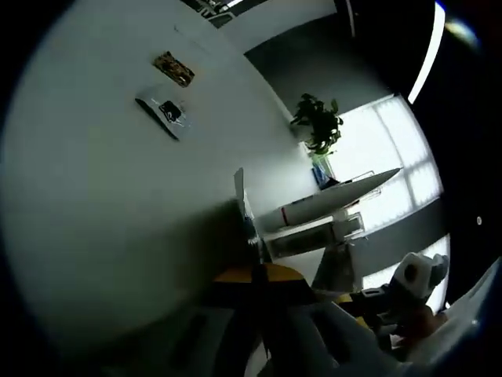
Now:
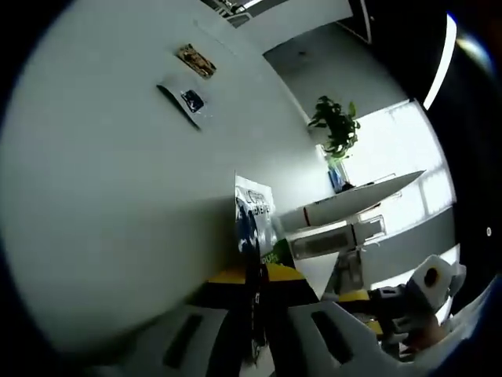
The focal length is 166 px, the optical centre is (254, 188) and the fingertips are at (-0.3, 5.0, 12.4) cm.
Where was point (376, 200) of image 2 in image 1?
[354, 198]
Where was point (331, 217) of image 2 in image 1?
[308, 216]
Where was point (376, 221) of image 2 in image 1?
[354, 219]
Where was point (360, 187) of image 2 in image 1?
[338, 185]
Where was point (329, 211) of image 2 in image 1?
[306, 211]
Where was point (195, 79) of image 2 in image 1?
[173, 89]
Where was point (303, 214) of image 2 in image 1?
[281, 214]
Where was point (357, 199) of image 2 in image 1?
[333, 198]
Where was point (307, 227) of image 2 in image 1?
[286, 226]
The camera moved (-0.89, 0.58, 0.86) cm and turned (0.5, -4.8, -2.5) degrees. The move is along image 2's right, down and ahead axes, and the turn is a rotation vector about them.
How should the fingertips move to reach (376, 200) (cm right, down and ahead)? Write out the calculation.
Match in image 1: (354, 198)
Lens distortion: too large to triangulate
Estimated depth: about 14.3 cm
Right of the camera: about 13.2 cm
Down from the camera: about 1.3 cm
Offset = (right, down, depth) - fingertips = (13.2, 1.3, 14.3) - (-0.3, 5.0, 12.4) = (13.5, -3.7, 1.9) cm
If I closed now, would that point be between the fingertips? no
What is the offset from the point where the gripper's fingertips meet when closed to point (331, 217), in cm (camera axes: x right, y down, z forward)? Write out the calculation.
Match in image 1: (308, 216)
Lens distortion: small
With the camera's turn undone = (308, 216) rotated by (-0.5, 4.8, 2.5) degrees = (323, 221)
Parallax in x = 323 - 331 = -8 px, too small to triangulate
Estimated depth: about 17.3 cm
Right of the camera: about 8.8 cm
Down from the camera: about 3.3 cm
Offset = (right, down, depth) - fingertips = (8.8, 3.3, 17.3) - (-0.3, 5.0, 12.4) = (9.1, -1.7, 4.9) cm
If I closed now, would that point be between the fingertips? no
